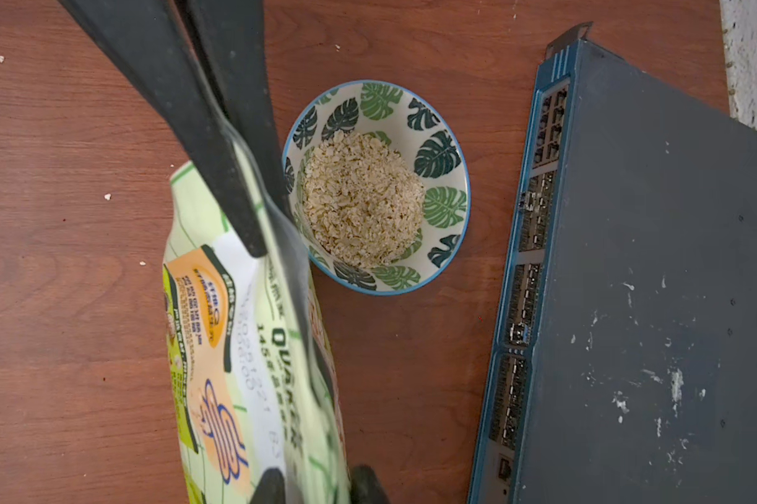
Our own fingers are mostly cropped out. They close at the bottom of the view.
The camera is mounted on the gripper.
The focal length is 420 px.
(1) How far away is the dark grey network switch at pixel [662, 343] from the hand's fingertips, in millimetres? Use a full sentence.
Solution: Distance from the claw tips to the dark grey network switch at pixel [662, 343] is estimated at 351 millimetres.
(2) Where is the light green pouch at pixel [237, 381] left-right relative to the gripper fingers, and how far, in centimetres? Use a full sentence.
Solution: Measured sideways from the fingers, the position of the light green pouch at pixel [237, 381] is 2.5 centimetres to the left.
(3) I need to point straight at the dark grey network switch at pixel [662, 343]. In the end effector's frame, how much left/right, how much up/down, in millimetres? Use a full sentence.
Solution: The sideways and vertical offset from the gripper's axis to the dark grey network switch at pixel [662, 343] is 264 millimetres to the right and 114 millimetres down.
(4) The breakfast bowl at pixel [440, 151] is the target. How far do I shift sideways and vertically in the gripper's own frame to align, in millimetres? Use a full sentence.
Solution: To center the breakfast bowl at pixel [440, 151] on the tool axis, the gripper moves 76 millimetres to the right and 23 millimetres up.
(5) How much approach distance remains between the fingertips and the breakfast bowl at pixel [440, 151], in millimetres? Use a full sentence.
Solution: Ignoring sideways offset, the breakfast bowl at pixel [440, 151] is ahead of the fingertips along the gripper's axis by 214 millimetres.
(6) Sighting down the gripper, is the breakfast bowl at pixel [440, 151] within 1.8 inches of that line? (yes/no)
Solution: No.
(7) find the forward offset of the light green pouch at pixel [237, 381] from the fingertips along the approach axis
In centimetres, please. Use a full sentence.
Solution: Projected onto the approach axis, the distance from the fingertips to the light green pouch at pixel [237, 381] comes to 2.9 centimetres.
